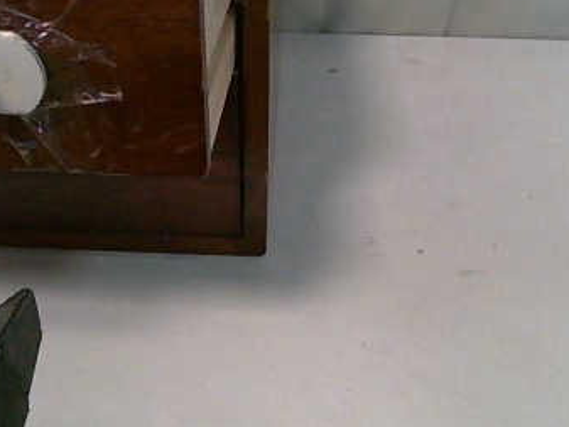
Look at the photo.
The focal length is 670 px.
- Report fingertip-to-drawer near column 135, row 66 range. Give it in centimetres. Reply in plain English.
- Distance is 13.5 centimeters.
